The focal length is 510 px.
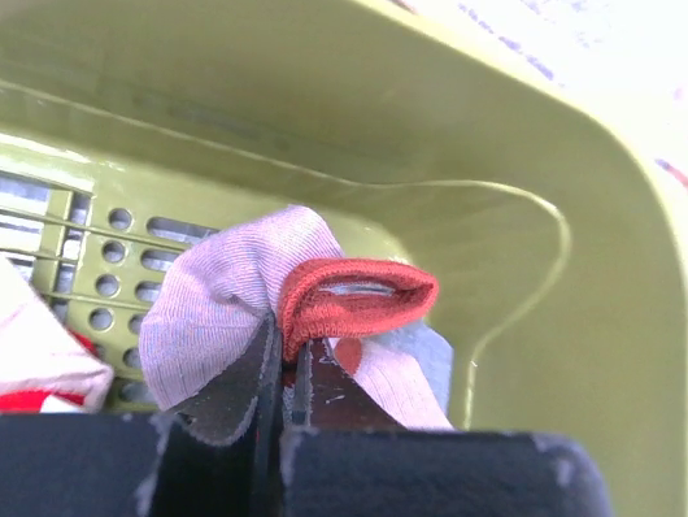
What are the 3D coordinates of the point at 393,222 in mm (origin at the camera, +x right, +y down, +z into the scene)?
(28, -20, 286)

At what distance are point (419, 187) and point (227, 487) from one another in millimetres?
210

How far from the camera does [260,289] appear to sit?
15.3 cm

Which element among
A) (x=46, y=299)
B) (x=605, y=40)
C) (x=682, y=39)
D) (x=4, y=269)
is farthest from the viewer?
(x=682, y=39)

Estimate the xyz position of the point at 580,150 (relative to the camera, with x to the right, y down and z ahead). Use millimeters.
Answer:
(86, -39, 189)

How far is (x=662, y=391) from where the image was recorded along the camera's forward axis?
7.61 inches

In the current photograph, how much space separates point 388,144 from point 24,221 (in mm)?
161

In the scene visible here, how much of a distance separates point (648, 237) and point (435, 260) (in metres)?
0.112

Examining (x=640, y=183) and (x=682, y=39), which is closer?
(x=640, y=183)

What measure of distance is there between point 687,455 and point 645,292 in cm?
5.9

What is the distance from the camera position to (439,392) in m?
0.269

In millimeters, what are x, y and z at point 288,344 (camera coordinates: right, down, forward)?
(-13, 20, 120)

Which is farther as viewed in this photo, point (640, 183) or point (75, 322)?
point (75, 322)

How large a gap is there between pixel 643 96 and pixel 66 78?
503mm

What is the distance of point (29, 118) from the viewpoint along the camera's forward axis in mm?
206

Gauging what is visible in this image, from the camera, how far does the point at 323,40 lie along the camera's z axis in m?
0.149

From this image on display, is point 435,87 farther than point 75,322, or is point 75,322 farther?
point 75,322

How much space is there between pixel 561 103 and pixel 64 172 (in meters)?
0.206

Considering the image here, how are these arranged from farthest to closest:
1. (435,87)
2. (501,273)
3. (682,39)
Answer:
(682,39), (501,273), (435,87)

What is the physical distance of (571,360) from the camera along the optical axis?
0.227 meters

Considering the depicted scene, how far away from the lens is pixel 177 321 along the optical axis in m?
0.155

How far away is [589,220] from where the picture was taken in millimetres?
212

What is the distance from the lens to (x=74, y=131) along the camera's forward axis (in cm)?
21.5
